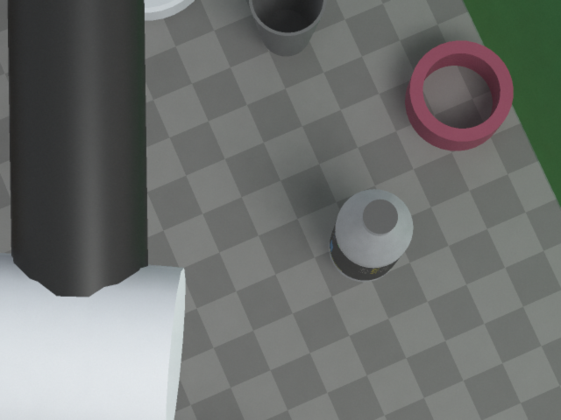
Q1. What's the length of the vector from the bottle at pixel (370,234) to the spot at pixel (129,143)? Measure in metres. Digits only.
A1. 0.44

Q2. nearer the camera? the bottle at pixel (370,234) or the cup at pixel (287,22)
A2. bottle

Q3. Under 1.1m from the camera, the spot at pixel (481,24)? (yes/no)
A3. No

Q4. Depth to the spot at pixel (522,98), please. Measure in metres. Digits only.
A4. 2.06

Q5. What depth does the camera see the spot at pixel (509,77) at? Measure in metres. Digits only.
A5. 1.37

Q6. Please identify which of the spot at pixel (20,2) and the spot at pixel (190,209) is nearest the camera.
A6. spot at pixel (20,2)

